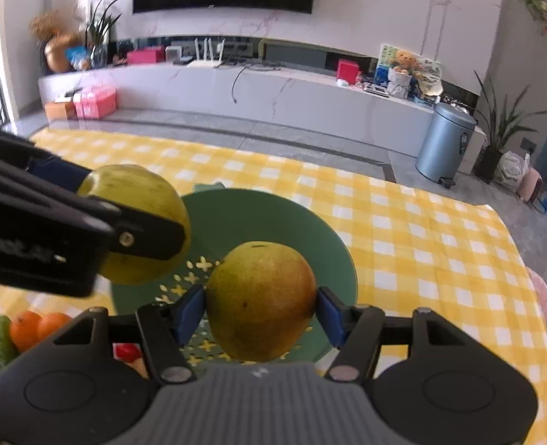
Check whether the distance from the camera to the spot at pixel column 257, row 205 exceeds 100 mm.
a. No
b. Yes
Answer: b.
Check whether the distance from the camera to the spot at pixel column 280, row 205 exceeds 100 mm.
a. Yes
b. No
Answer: a.
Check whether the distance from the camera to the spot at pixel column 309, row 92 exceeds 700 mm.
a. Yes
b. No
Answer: a.
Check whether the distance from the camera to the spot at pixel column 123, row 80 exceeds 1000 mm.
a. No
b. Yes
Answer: b.
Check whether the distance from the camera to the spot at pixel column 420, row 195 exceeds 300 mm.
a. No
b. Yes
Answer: b.
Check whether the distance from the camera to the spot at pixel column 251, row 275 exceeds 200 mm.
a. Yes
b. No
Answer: b.
